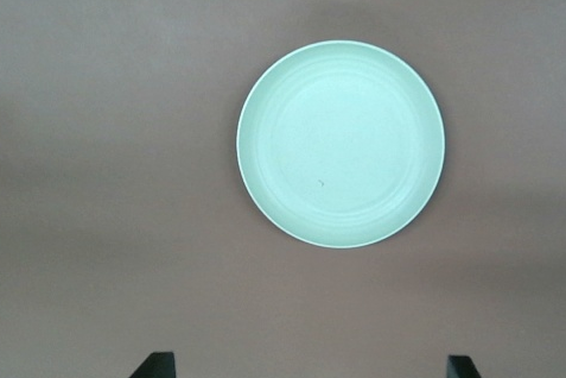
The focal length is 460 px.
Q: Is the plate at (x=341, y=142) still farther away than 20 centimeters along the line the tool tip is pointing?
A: yes
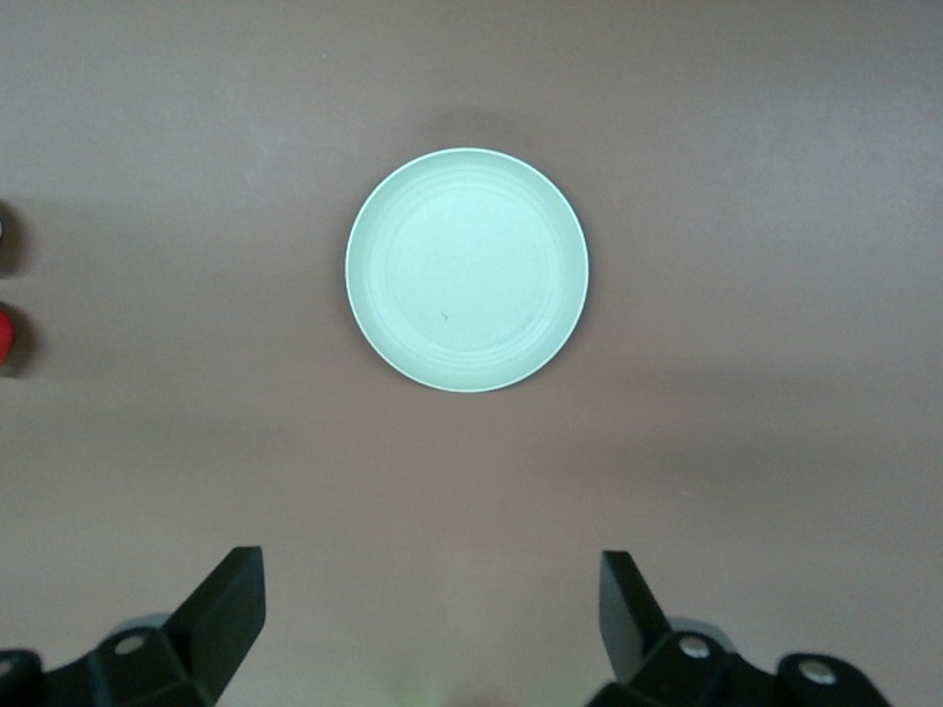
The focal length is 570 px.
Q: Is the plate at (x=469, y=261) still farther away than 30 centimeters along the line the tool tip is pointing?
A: yes
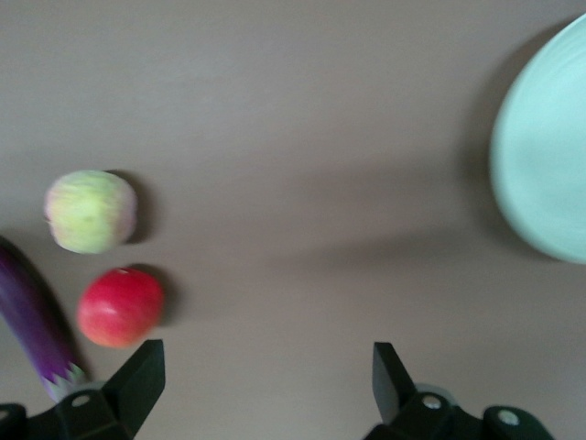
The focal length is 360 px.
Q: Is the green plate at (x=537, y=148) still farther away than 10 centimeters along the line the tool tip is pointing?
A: yes
